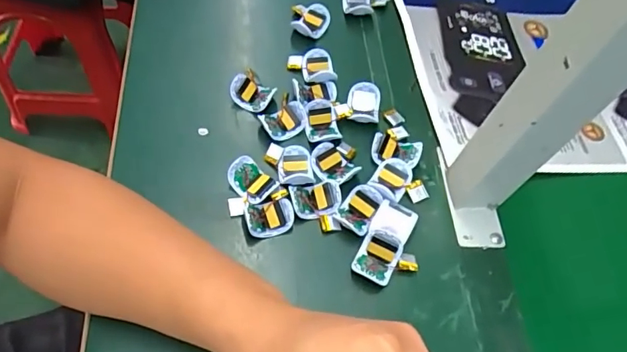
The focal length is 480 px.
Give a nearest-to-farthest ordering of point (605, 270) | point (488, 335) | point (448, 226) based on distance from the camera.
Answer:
point (488, 335)
point (448, 226)
point (605, 270)

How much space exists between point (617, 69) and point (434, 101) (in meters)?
0.211

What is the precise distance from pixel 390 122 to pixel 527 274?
276mm

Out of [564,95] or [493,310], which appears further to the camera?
[493,310]

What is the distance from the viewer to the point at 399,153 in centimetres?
44.4

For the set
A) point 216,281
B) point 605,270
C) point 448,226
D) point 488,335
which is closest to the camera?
point 216,281

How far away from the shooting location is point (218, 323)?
0.271 m

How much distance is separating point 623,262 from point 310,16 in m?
0.425

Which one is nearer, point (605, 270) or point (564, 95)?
point (564, 95)

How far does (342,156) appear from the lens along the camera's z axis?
440 millimetres

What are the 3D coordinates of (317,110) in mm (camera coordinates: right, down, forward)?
(2, -61, 454)

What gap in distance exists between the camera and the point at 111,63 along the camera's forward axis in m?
1.099

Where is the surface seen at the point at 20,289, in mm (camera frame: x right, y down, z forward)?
(-708, 275, 1086)

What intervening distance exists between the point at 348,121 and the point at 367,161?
0.045 m

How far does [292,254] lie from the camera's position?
0.400m

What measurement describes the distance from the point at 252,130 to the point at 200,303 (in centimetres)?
21.9

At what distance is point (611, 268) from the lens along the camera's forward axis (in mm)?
566

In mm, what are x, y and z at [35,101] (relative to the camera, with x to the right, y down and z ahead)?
(-727, -195, 1183)

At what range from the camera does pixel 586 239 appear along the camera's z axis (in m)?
0.559

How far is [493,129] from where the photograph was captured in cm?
36.6

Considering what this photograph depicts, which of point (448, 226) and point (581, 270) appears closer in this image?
point (448, 226)

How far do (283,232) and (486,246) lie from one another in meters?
0.167

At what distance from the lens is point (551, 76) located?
11.94 inches
